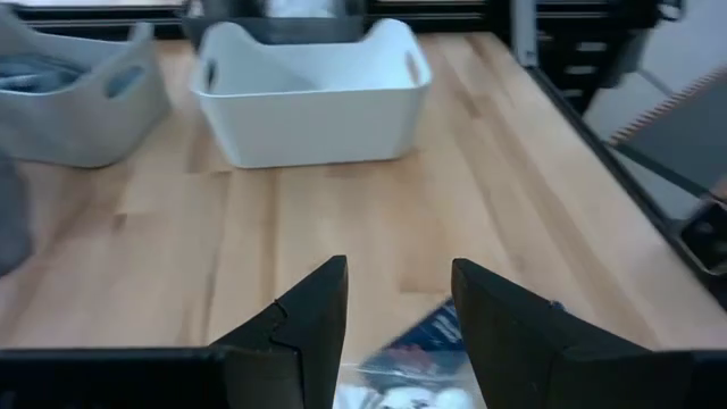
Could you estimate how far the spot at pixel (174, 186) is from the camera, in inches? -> I'd say 12.7 inches.
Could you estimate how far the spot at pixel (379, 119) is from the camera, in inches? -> I'd say 12.3 inches.
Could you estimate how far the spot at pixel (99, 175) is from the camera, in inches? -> I'd say 12.9 inches.
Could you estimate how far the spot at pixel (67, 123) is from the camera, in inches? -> I'd say 11.5 inches.
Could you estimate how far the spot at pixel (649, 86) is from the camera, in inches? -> I'd say 83.8 inches.
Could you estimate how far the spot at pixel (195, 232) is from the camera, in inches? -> I'd say 11.5 inches.
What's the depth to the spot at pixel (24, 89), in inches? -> It's 13.3 inches away.
